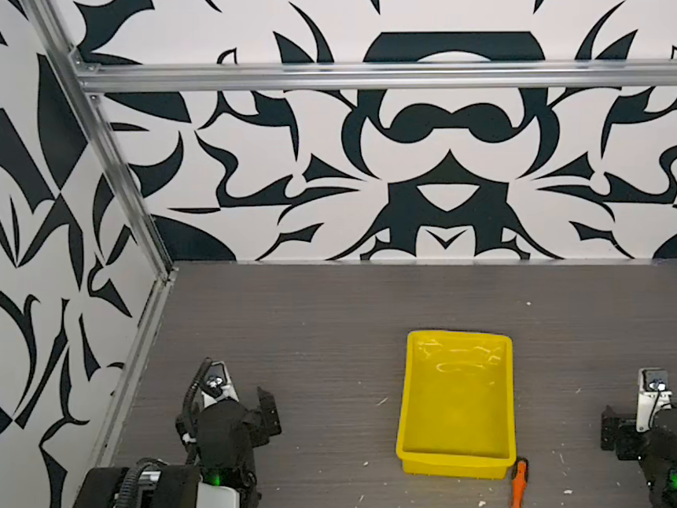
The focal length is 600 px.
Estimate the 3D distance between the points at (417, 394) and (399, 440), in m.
0.16
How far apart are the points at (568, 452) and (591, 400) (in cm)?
14.0
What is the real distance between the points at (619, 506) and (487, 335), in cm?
34.2
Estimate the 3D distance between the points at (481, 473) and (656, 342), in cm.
45.8
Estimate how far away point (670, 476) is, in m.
0.75
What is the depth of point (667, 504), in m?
0.73
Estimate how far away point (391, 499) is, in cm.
91.6
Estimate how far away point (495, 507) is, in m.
0.91
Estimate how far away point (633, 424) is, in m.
0.87
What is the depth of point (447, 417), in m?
1.02
